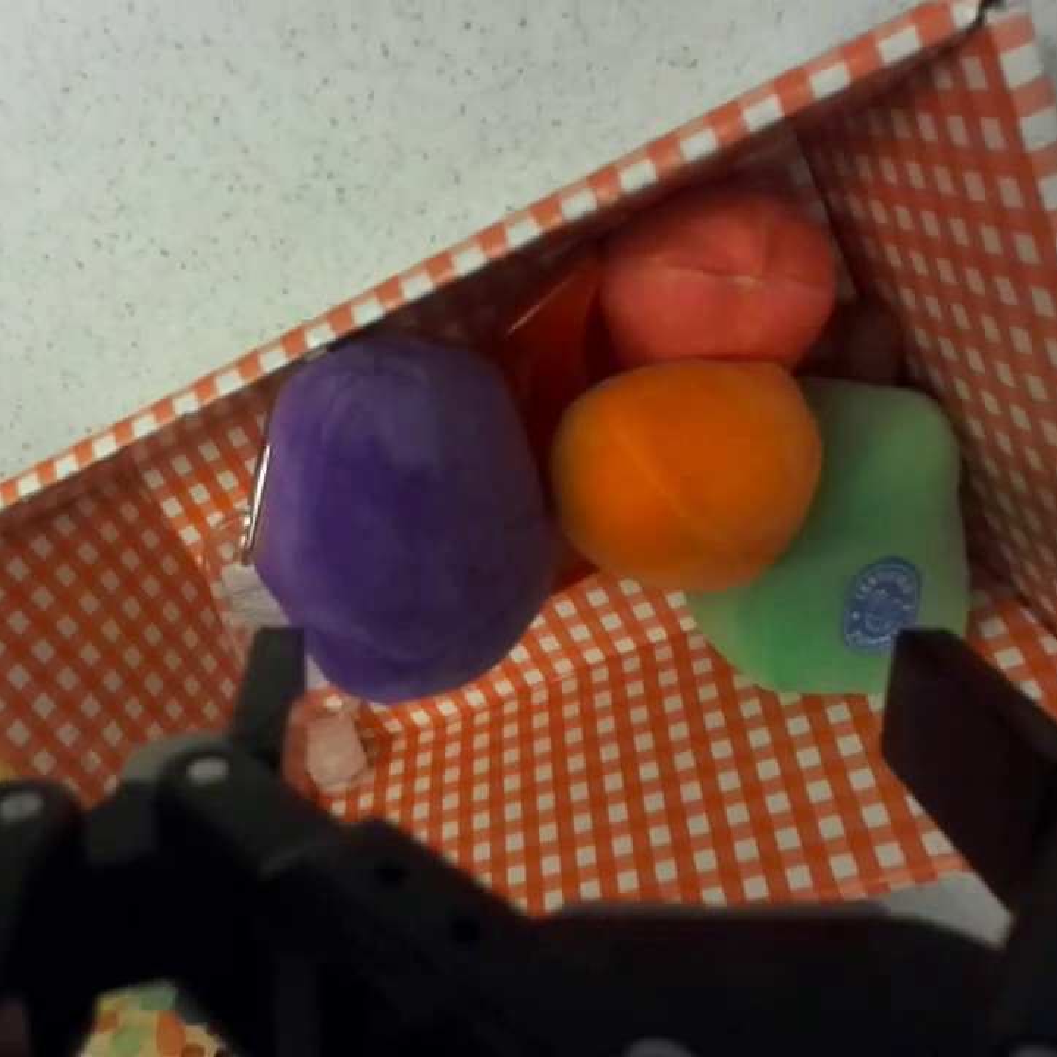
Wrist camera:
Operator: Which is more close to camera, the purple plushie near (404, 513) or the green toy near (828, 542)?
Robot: the purple plushie
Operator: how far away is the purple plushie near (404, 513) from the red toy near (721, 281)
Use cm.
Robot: 8.6 cm
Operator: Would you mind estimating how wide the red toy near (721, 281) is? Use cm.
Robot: 3.5 cm
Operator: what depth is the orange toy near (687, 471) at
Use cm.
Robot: 21.6 cm
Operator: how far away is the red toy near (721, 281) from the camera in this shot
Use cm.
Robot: 22.5 cm
